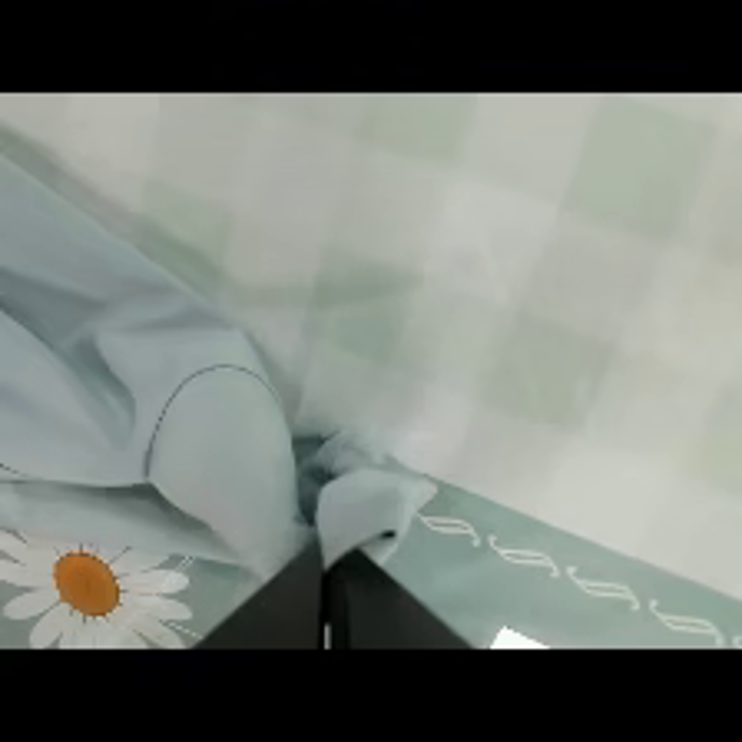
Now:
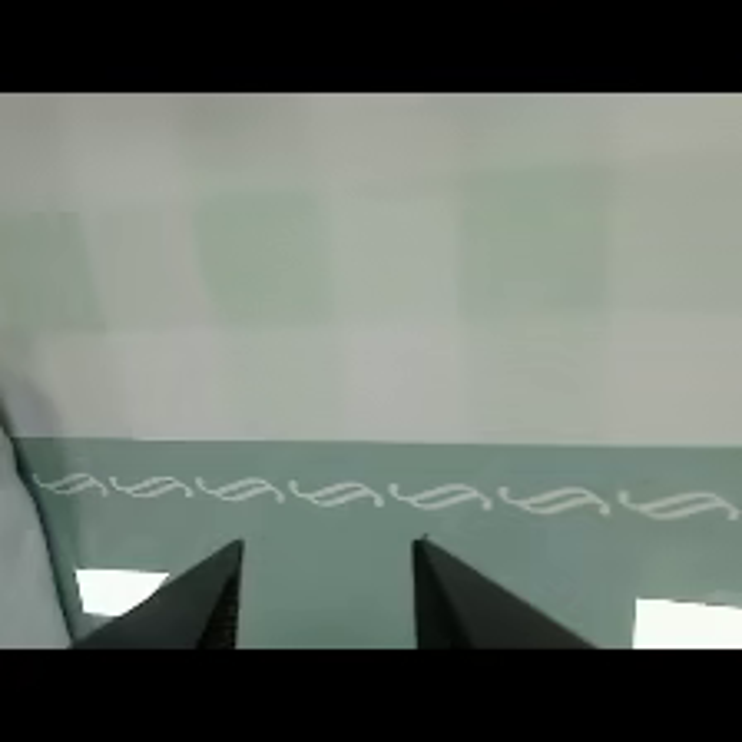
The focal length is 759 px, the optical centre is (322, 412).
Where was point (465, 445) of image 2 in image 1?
out of view
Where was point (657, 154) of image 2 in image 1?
out of view
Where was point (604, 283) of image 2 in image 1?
out of view
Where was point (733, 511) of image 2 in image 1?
out of view
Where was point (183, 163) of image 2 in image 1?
[722, 344]
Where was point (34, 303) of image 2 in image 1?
[504, 378]
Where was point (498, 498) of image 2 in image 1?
out of view
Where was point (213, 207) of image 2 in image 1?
[724, 383]
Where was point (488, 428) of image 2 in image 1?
out of view
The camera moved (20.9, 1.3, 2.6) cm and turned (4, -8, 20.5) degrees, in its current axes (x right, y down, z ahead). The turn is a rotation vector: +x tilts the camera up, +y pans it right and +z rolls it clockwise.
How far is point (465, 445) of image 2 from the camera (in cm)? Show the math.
Match in image 1: out of view, so can't triangulate
Depth by eye ~ 24.6 cm
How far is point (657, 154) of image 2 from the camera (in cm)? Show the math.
Match in image 1: out of view, so can't triangulate
Depth by eye ~ 19.8 cm
